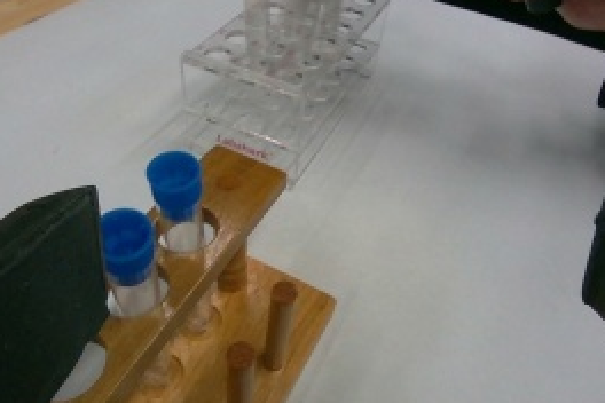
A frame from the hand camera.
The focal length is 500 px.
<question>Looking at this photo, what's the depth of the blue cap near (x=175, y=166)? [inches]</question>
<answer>6 inches</answer>
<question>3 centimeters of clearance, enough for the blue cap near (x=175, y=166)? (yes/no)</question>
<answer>yes</answer>
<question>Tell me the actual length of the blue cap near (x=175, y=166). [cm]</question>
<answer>2 centimeters</answer>
